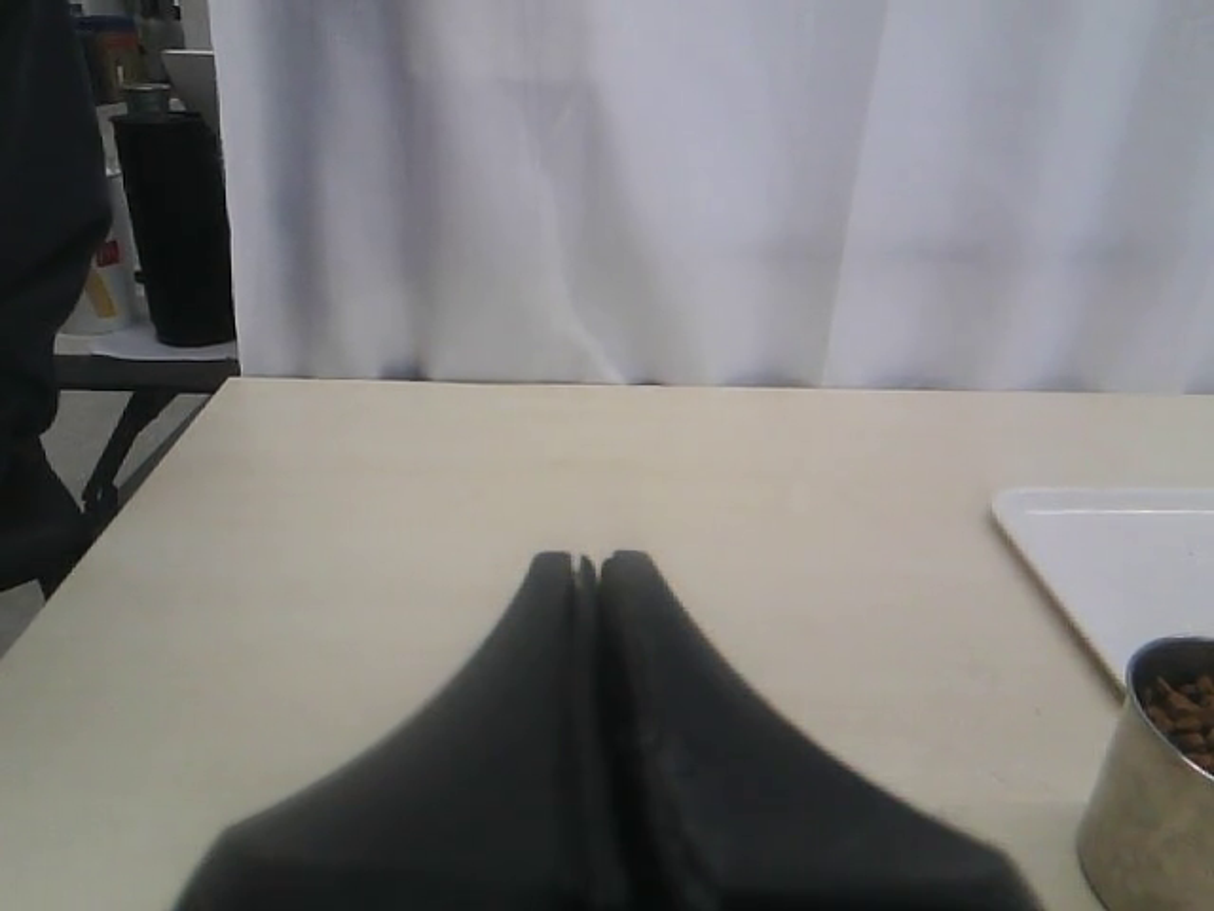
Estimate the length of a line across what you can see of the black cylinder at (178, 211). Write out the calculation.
Actual span ≈ 19.6 cm
Endpoints: (162, 114), (200, 344)
Span in pixels = √((200 - 162)² + (344 - 114)²) = 233 px
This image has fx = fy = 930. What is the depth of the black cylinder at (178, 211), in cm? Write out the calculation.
Depth = focal length · actual span / span in pixels = 930 · 19.6 / 233 = 78.2 cm
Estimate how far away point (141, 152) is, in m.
0.754
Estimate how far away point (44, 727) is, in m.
0.379
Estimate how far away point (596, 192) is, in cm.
62.4
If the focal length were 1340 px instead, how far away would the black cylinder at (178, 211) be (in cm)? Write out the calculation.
Depth = focal length · actual span / span in pixels = 1340 · 19.6 / 233 = 112.7 cm
